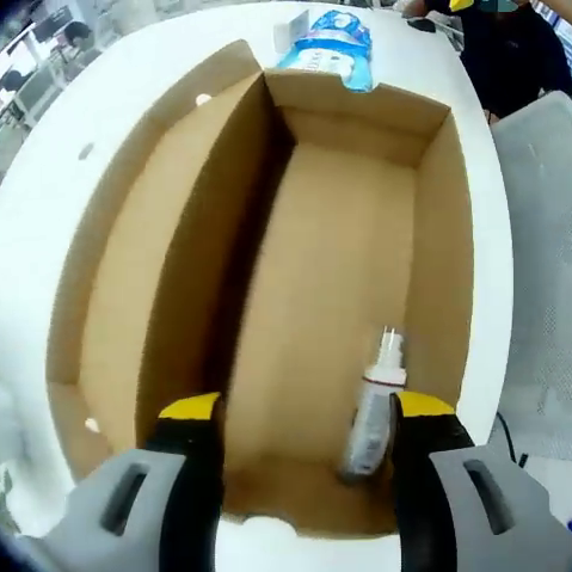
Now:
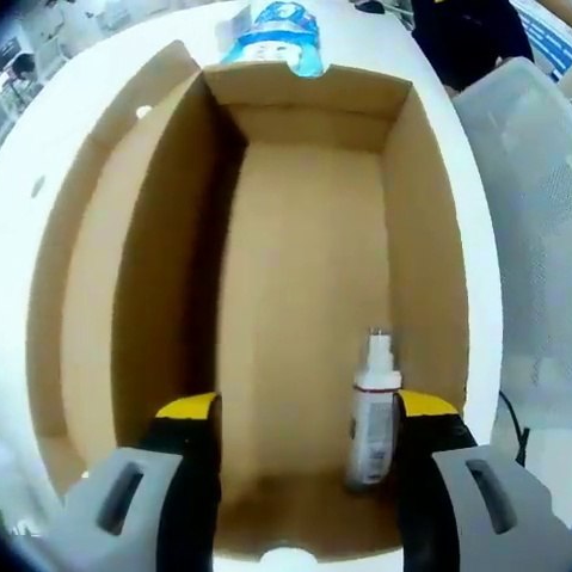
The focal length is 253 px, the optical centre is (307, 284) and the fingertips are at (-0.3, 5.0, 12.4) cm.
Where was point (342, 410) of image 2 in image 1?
[348, 400]
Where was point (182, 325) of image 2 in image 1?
[215, 305]
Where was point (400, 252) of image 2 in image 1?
[420, 264]
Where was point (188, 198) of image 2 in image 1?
[237, 188]
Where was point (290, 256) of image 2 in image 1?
[322, 254]
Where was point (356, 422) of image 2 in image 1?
[358, 411]
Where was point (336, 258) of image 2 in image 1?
[363, 261]
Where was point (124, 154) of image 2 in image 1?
[180, 137]
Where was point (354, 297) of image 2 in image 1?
[374, 298]
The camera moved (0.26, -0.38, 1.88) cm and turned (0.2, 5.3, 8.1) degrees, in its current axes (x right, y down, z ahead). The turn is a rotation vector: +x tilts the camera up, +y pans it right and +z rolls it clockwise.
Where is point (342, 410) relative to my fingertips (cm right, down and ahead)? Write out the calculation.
Same point in image 1: (348, 400)
Lens distortion: too large to triangulate
Depth: about 16.4 cm
Right of the camera: about 2.5 cm
Down from the camera: about 9.1 cm
From the fingertips = (right, down, depth) - fingertips = (2.5, 9.1, 16.4) - (-0.3, 5.0, 12.4) = (2.8, 4.1, 4.0) cm
Between the fingers? no
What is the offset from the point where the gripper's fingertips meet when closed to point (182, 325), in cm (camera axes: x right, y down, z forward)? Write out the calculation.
Same point in image 1: (215, 305)
Lens distortion: too large to triangulate
Depth: about 14.5 cm
Right of the camera: about -8.0 cm
Down from the camera: about 2.6 cm
From the fingertips = (right, down, depth) - fingertips = (-8.0, 2.6, 14.5) - (-0.3, 5.0, 12.4) = (-7.7, -2.4, 2.1) cm
Between the fingers? no
